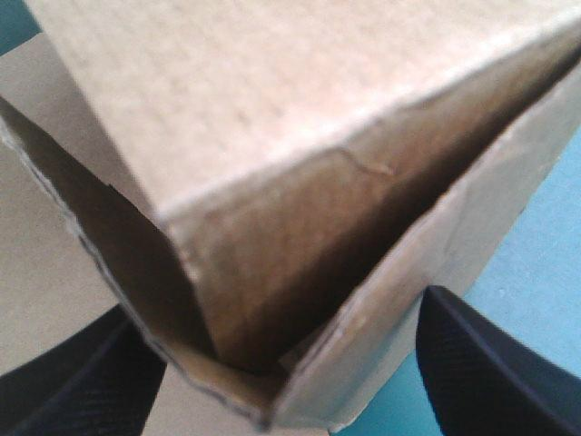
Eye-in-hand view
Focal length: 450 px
I want to know how far the spot at pixel x=62, y=109 is from the camera. Report lengths in mm.
It's 335 mm away.

Would you say the spot at pixel x=27, y=281 lies more than 120 mm from where the camera is?
yep

please estimate depth for the spot at pixel x=186, y=406
Report lengths in mm.
235 mm from the camera.

Give me the depth of the spot at pixel x=567, y=222. Report lengths in mm.
240 mm, roughly.

